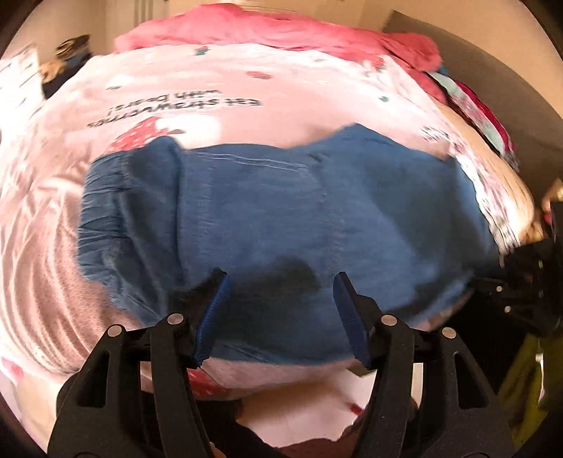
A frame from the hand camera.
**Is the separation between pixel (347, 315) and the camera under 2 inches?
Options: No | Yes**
No

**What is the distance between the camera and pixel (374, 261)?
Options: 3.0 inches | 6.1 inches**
6.1 inches

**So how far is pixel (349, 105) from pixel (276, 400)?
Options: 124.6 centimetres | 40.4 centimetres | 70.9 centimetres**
70.9 centimetres

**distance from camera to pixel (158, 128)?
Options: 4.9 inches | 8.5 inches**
8.5 inches

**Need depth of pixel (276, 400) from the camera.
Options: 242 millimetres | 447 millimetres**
447 millimetres

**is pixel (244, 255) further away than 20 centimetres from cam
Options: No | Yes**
No

